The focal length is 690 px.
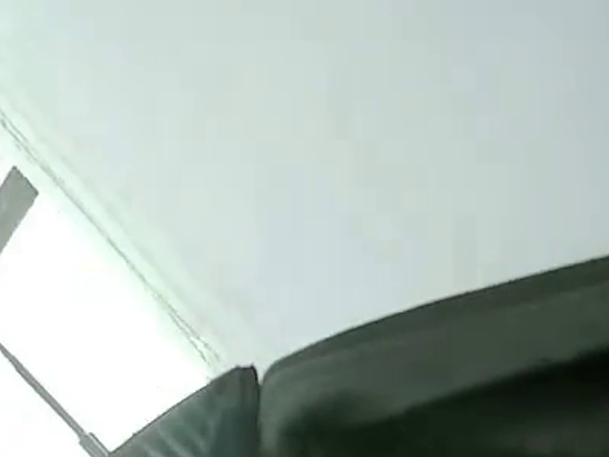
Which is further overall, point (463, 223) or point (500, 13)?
point (463, 223)

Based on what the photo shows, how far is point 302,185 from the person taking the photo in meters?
0.54

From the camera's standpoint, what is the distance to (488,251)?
0.51 meters

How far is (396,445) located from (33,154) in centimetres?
57.0

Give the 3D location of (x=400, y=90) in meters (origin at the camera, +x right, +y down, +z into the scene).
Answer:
(0.066, -0.095, 0.482)

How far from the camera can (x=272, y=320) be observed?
59.9 cm

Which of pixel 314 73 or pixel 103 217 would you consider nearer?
pixel 314 73

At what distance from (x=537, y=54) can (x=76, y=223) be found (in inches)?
16.11

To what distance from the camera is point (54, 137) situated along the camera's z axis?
59.3 centimetres

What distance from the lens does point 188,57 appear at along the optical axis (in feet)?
1.72

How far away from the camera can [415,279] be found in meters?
0.54

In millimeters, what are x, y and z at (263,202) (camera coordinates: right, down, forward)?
(-33, -21, 554)

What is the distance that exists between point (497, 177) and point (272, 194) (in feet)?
0.56

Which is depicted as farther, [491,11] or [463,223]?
[463,223]

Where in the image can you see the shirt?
(551,403)

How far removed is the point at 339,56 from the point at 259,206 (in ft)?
0.45

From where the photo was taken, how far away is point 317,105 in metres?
0.51

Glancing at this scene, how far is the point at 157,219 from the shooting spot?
0.59m
